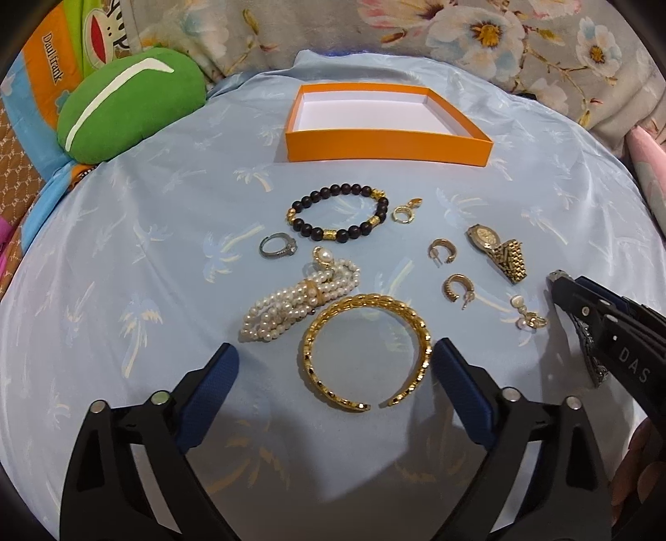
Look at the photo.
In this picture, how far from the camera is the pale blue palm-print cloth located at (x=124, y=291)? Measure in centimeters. Approx. 13.8 centimeters.
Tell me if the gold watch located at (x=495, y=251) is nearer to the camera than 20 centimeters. Yes.
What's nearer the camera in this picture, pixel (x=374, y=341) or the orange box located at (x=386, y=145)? Pixel (x=374, y=341).
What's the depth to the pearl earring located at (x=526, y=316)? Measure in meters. Approx. 0.120 meters.
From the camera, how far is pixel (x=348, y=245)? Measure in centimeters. Approx. 15.7 centimeters.
